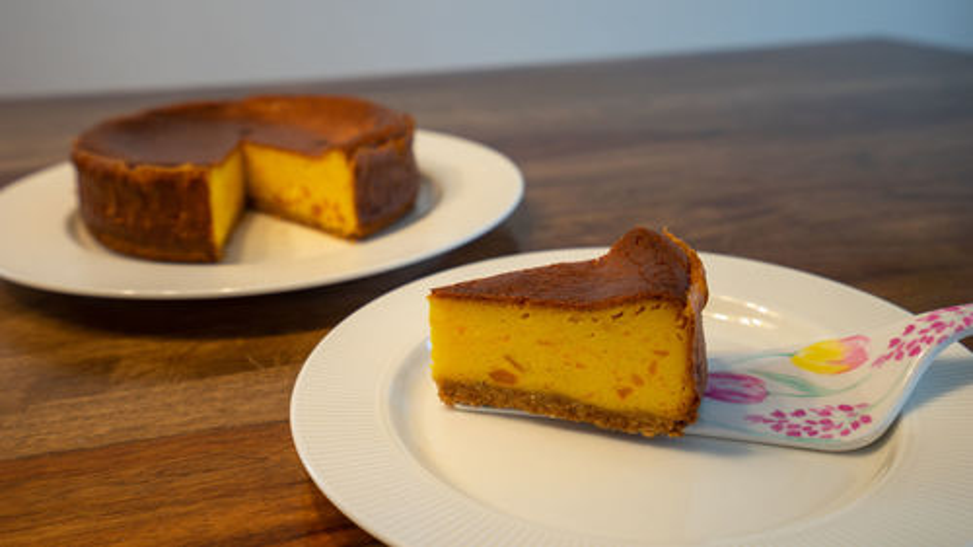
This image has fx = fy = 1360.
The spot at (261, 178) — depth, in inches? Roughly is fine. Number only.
29
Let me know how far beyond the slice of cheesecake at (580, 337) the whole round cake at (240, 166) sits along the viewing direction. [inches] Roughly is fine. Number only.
10
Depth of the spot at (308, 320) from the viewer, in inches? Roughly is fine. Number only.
22
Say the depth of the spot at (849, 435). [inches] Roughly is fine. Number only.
18
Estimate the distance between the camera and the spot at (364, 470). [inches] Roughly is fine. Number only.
17
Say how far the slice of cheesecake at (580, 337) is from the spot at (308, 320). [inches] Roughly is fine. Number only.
5
